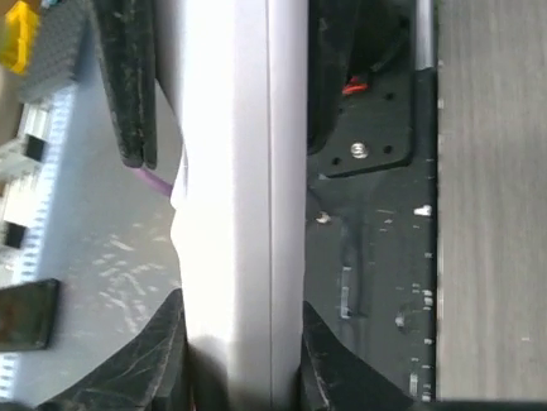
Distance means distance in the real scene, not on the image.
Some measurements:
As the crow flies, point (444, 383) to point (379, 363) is 41 millimeters.
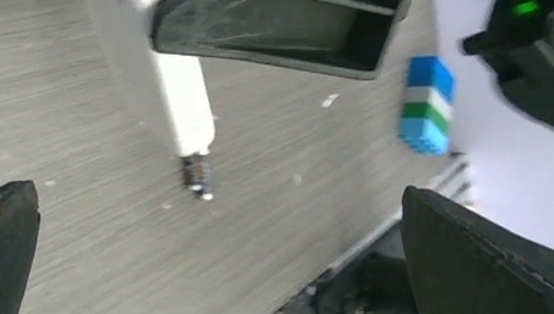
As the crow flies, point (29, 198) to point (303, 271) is 440 millimeters.
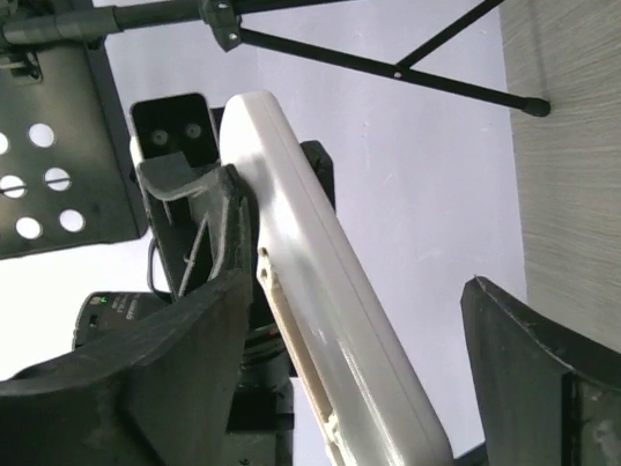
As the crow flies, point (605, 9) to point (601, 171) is 126 millimeters.
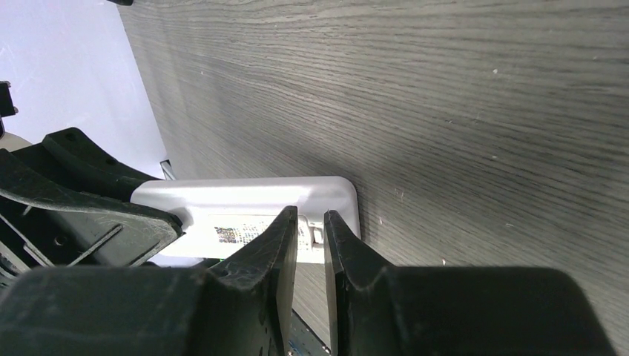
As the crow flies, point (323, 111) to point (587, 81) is 104 millimeters.
